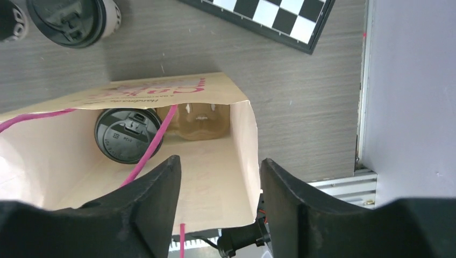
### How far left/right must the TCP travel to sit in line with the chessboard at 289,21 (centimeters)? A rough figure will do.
11 cm to the right

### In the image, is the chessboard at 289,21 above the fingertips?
yes

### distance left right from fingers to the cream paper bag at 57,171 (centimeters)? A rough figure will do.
18 cm to the left

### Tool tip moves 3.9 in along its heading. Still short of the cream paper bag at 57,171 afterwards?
no

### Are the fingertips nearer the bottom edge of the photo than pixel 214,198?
no

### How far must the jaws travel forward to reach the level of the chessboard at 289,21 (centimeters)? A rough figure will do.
32 cm

